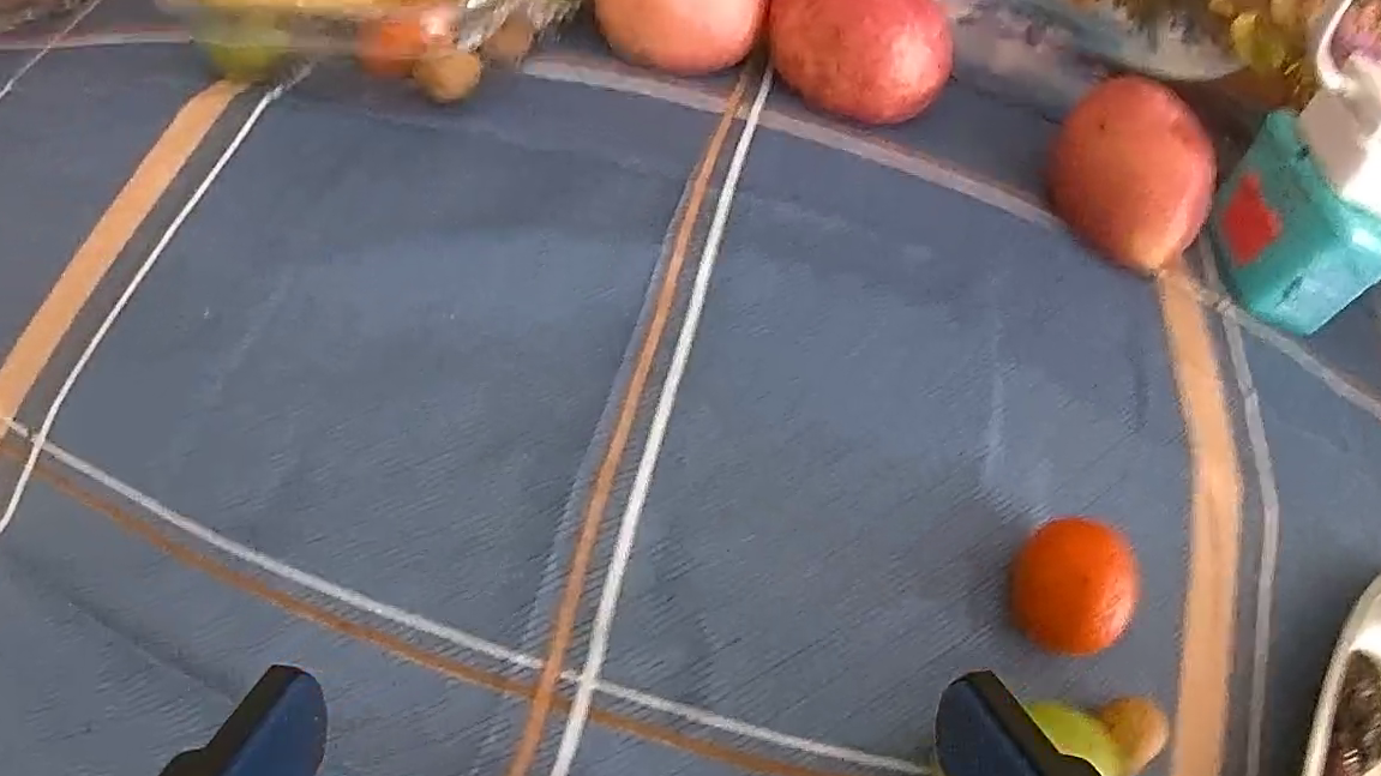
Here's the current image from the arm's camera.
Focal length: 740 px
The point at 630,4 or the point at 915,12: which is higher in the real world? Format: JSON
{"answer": "point at 915,12"}
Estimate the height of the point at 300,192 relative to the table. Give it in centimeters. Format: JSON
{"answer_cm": 0.0}
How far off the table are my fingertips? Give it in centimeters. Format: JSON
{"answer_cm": 5.3}
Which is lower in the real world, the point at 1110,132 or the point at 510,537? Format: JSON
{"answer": "point at 510,537"}
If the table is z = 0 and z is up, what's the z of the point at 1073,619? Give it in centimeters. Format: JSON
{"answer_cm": 2.4}
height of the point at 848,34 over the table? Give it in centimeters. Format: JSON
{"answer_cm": 3.9}
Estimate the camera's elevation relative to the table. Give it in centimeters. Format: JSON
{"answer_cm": 18.6}
